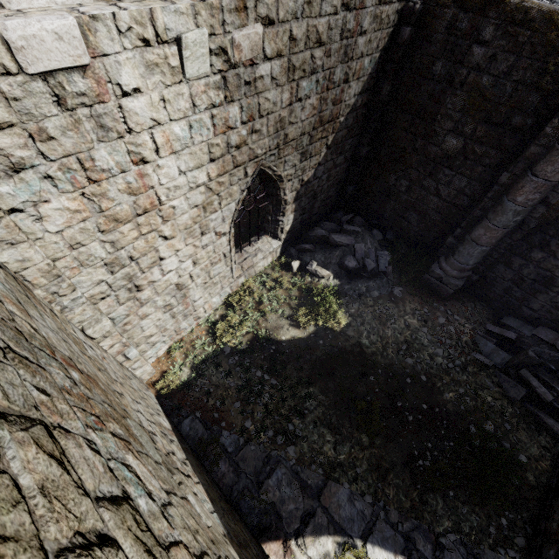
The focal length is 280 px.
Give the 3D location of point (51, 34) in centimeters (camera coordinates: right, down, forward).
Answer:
(-210, -226, 258)

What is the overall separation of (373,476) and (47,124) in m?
8.48

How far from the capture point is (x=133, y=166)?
390cm

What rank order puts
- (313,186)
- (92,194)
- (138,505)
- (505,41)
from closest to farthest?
(138,505) < (92,194) < (505,41) < (313,186)

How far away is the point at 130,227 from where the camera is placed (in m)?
4.50

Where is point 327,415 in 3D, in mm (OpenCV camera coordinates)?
(1204, 3436, 7070)

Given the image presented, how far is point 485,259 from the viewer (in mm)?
7996

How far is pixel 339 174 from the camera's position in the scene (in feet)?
30.0

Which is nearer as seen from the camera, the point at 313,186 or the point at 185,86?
the point at 185,86

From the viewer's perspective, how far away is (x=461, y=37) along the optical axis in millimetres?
6055

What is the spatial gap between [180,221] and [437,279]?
25.6 feet

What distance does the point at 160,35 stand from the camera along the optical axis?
3258mm

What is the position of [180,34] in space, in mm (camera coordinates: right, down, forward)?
(-1195, -2953, 3369)

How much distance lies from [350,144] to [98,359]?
27.3 ft

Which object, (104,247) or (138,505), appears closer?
(138,505)

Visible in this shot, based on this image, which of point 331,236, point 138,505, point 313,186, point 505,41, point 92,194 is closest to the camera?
point 138,505

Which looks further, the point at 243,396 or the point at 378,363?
the point at 378,363

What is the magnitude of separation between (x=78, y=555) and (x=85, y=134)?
390 centimetres

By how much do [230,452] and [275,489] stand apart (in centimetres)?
127

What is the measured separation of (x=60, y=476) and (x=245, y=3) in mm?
5193

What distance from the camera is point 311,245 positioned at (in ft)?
30.8

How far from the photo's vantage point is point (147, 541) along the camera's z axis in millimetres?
1302

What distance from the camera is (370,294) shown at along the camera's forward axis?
9.01 metres
